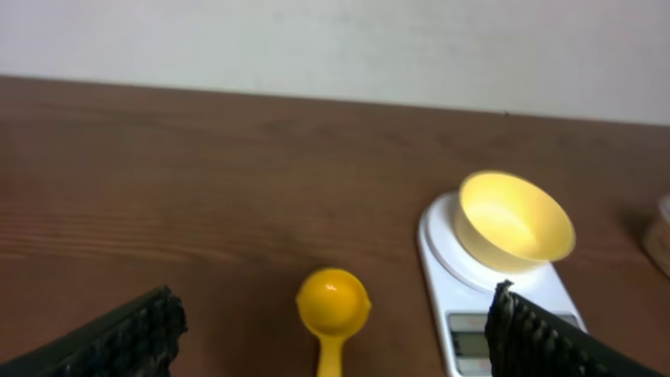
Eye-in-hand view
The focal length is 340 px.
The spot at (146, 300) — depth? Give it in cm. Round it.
8 centimetres or so.
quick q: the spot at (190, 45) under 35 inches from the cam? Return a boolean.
true
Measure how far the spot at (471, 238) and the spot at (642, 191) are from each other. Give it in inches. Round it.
~17 inches
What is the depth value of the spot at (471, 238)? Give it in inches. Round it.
That's 13 inches.
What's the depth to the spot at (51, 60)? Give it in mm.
Somewhere near 541 millimetres.
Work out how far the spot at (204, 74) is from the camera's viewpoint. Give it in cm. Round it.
57 centimetres or so.
